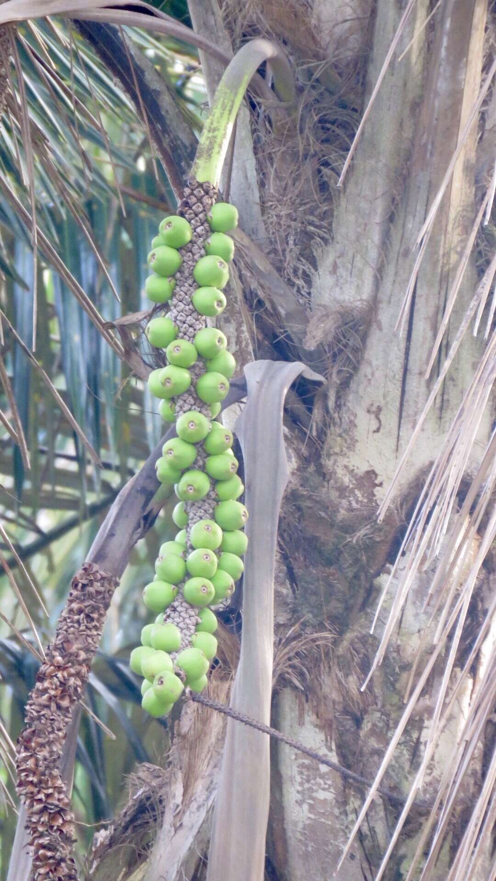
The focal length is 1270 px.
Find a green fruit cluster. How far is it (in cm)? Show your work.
Location: (215, 474)
Endpoints: (166, 714), (219, 203)
Size in pixels = √((219 − 166)² + (714 − 203)²) = 514 px
Actual size ≈ 61.3 cm
Distance = focal length × actual size ÷ size in pixels = 1270 × 61.3 ÷ 514 = 151.5 cm
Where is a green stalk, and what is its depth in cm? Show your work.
Location: (232, 103)
Endpoints: (195, 179), (273, 43)
Size in pixels = √((273 − 195)² + (179 − 43)²) = 157 px
Actual size ≈ 19.2 cm
Distance = focal length × actual size ÷ size in pixels = 1270 × 19.2 ÷ 157 = 155.3 cm
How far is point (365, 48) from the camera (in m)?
1.851
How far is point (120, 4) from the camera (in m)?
1.563
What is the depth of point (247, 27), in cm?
193.2
